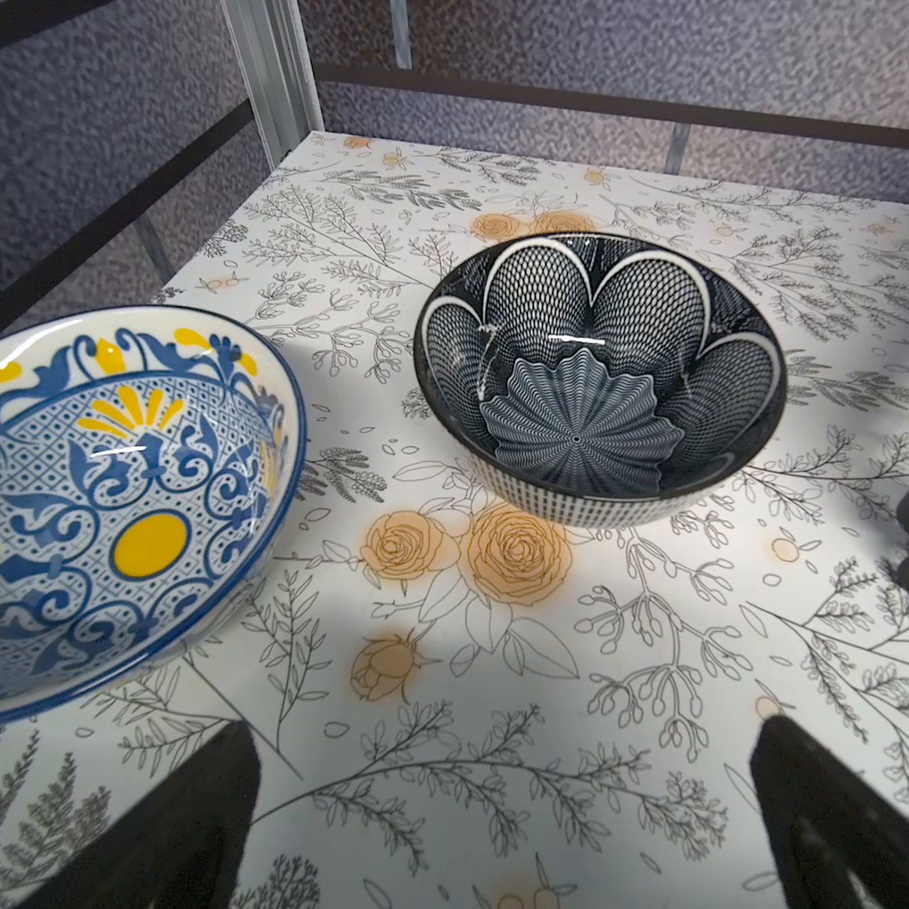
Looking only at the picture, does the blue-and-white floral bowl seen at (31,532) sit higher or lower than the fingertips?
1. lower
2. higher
2
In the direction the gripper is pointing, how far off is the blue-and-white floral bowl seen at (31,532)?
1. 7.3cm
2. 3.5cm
1
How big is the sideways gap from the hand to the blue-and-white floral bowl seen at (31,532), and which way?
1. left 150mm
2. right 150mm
1
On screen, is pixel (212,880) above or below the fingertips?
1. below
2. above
1
